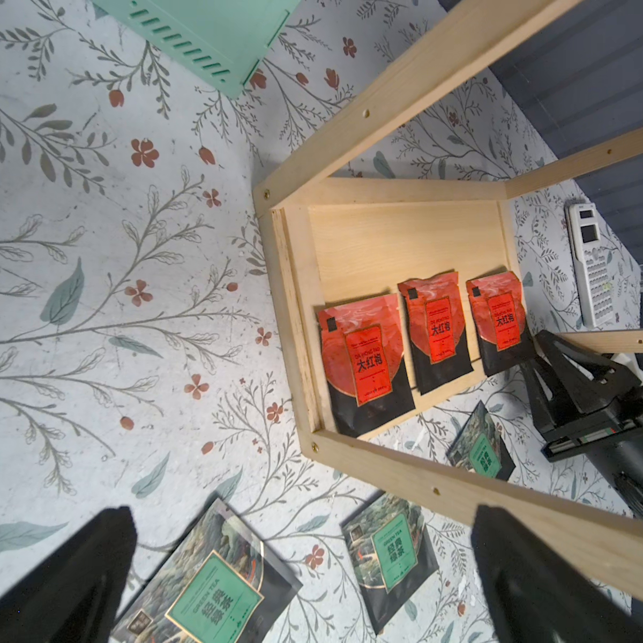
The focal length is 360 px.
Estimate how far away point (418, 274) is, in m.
0.31
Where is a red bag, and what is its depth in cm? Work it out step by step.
Location: (361, 336)
Opposite edges: (355, 302), (375, 427)
Apparent span = √((375 - 355)² + (427 - 302)²) = 127 px
True span ≈ 8.8 cm
Depth = focal length · true span / apparent span = 360 · 8.8 / 127 = 24.9 cm
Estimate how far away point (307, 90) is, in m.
0.29
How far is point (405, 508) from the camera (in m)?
0.30
